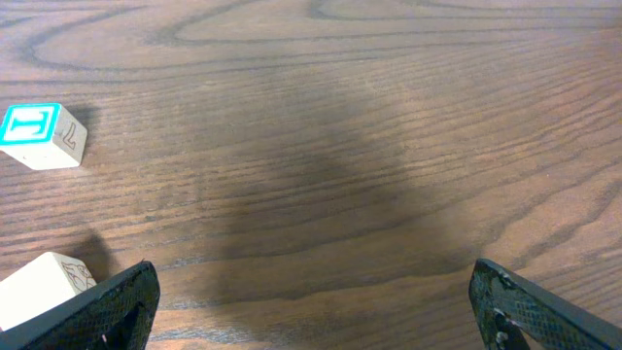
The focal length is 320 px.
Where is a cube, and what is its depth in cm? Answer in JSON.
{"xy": [42, 131], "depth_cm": 18.4}
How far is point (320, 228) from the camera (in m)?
0.201
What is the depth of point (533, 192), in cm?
22.2
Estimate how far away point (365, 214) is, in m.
0.207
